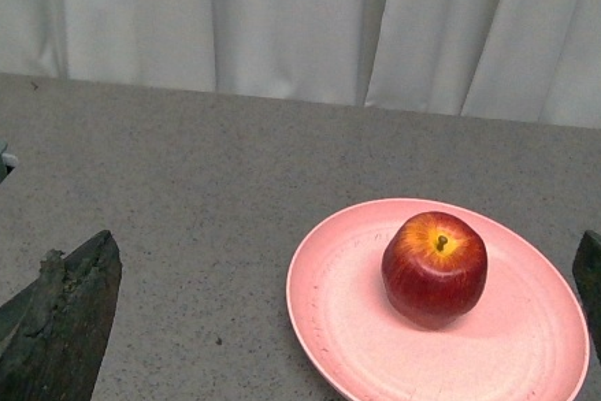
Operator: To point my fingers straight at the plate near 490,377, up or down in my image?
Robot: down
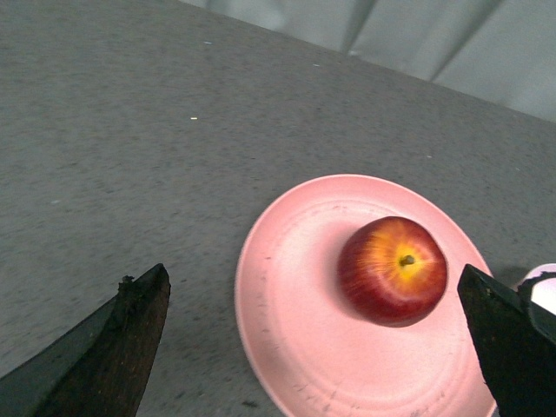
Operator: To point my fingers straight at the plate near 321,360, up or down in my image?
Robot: down
